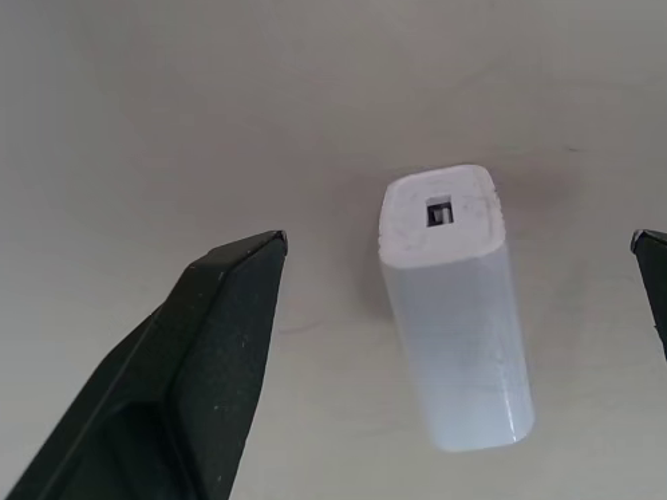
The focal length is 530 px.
The real width of the white charger is roughly 22 millimeters.
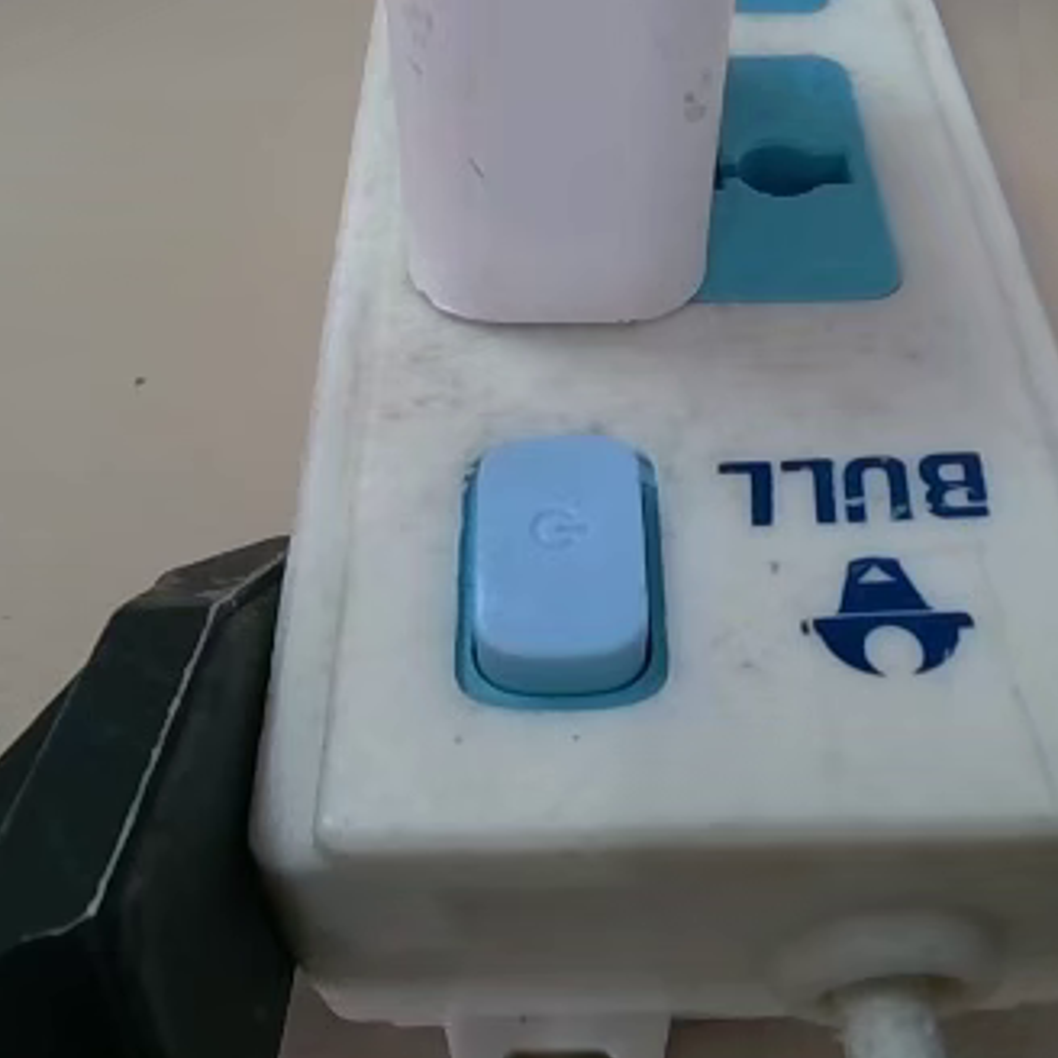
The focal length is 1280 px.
The real width of the light blue switch is roughly 11 millimeters.
